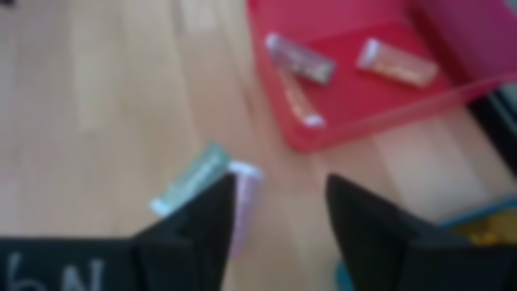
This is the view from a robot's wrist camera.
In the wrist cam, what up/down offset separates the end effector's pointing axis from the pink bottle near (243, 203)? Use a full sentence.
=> For the arm to point straight at the pink bottle near (243, 203), its up/down shift in the gripper's own frame is 1.8 inches down.
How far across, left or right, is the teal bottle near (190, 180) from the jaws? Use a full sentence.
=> Taken left-right from the claw, the teal bottle near (190, 180) is located 2.3 inches to the left.
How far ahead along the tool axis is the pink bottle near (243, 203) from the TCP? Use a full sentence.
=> Depth-wise, along the approach, the pink bottle near (243, 203) lies in front of the fingers by 2.4 inches.
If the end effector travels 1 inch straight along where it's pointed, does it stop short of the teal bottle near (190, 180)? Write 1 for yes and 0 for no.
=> 1
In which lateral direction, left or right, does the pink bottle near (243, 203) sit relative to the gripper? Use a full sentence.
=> In this image, the pink bottle near (243, 203) sits on the gripper's left.
